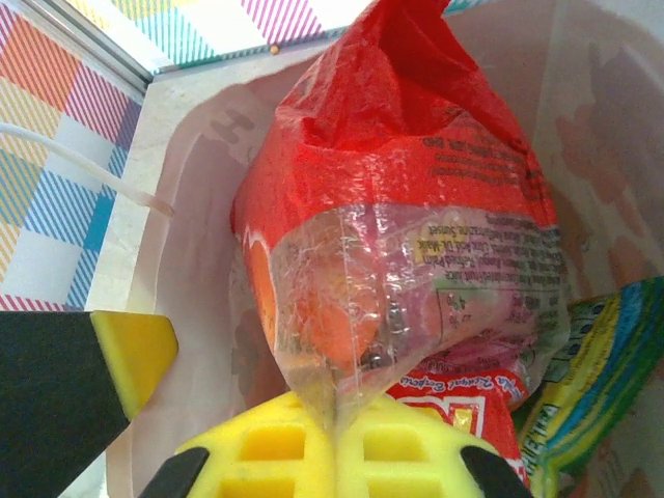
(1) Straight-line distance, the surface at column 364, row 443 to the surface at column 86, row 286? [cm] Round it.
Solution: 67
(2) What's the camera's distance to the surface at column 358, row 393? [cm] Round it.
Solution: 7
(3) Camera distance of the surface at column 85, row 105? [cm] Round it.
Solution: 61
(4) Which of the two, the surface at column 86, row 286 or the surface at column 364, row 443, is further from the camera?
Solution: surface at column 86, row 286
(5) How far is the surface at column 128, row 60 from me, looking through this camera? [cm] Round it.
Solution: 63
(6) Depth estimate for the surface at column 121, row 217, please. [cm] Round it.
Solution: 57
